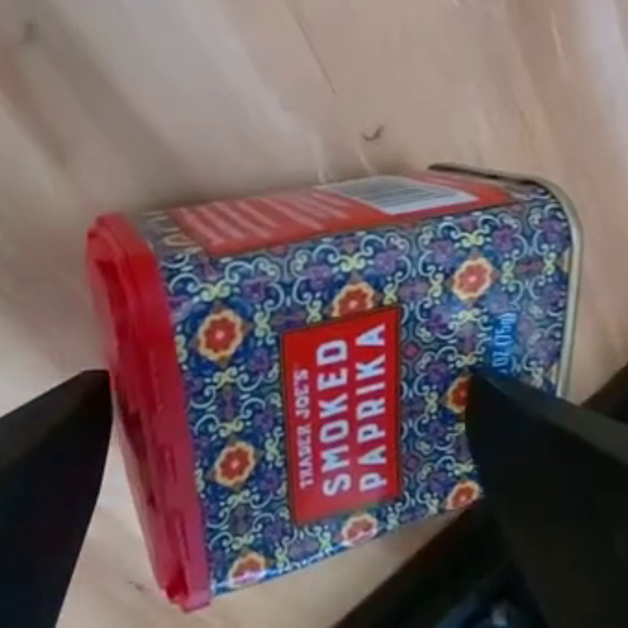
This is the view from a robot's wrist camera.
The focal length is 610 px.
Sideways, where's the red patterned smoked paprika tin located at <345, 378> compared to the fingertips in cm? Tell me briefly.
My estimate is 0.6 centimetres right.
